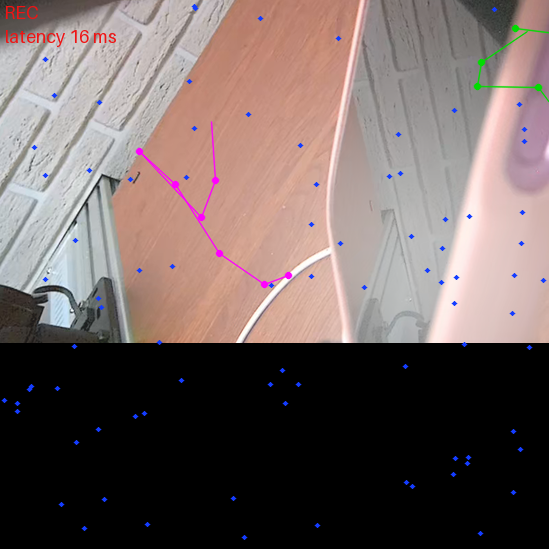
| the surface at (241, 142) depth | 0.47 m |
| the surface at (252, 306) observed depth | 0.37 m |
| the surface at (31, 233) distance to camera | 0.77 m |
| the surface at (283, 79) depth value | 0.46 m |
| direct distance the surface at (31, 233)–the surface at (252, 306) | 0.52 m |
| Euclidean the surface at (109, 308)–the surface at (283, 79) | 0.29 m |
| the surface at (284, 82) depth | 0.45 m |
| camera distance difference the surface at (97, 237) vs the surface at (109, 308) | 0.14 m |
